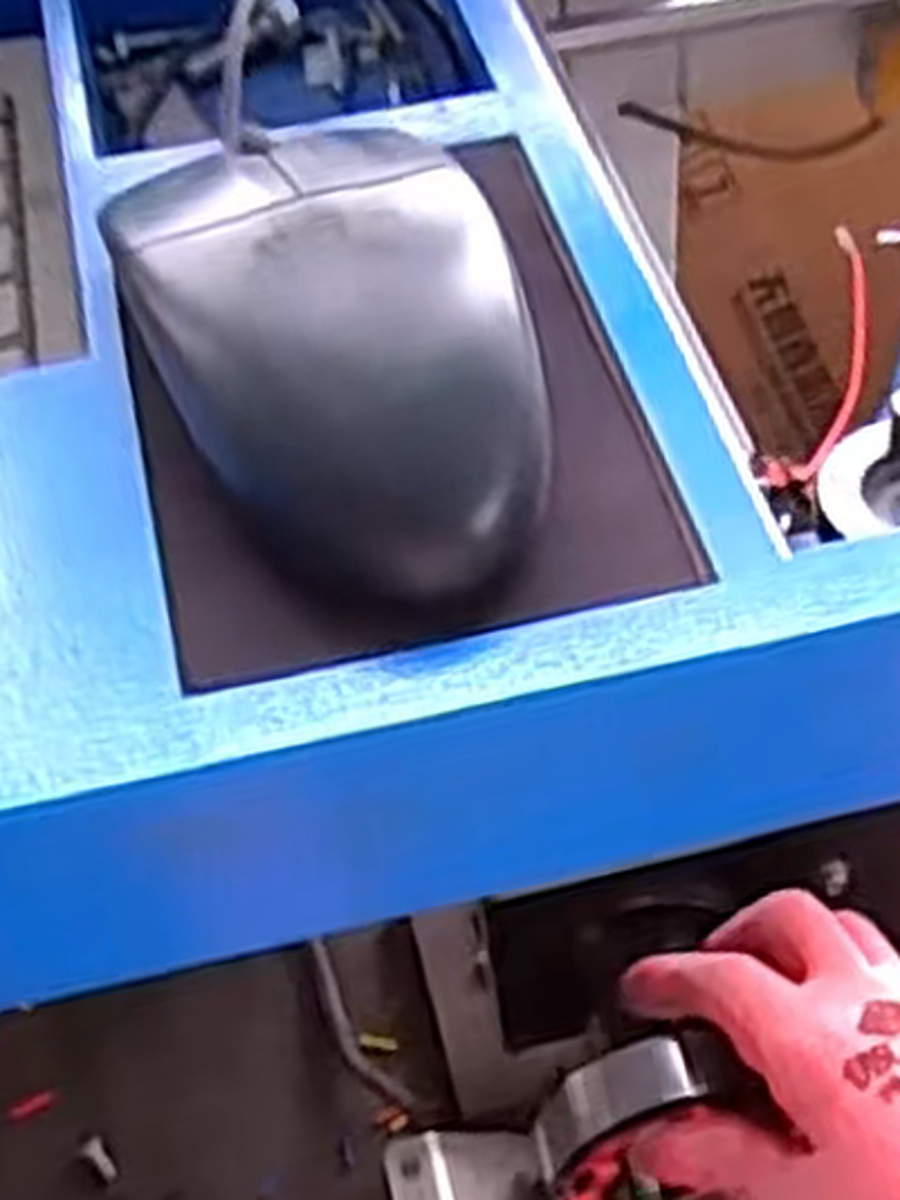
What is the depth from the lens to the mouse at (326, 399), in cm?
27.4
